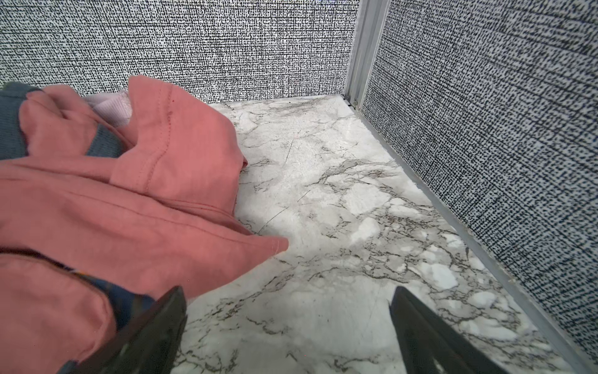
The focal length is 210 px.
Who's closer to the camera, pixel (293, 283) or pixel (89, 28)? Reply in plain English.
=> Of pixel (293, 283) and pixel (89, 28), nearest the camera position is pixel (293, 283).
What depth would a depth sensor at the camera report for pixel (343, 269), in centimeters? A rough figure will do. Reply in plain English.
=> The distance from the camera to pixel (343, 269) comes out to 19 centimetres.
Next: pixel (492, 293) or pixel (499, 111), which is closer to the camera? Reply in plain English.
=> Of pixel (492, 293) and pixel (499, 111), the shallower in depth is pixel (492, 293).
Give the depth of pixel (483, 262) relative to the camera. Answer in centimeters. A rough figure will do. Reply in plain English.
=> The distance between the lens and pixel (483, 262) is 20 centimetres.
